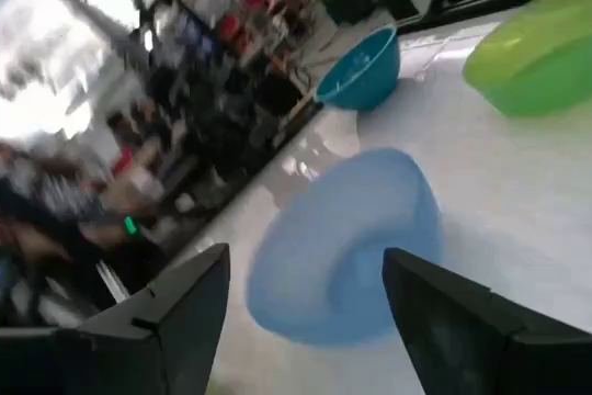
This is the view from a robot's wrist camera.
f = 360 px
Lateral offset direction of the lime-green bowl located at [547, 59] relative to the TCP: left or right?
Right.
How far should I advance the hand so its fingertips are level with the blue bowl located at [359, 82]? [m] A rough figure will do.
Around 0.42 m.
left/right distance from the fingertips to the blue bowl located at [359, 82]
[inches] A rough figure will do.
Right by 4 in.
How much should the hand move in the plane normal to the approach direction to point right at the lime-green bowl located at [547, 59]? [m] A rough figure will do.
Right by 0.20 m, then up by 0.06 m.
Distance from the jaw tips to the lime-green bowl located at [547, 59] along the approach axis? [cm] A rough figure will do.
Around 20 cm.
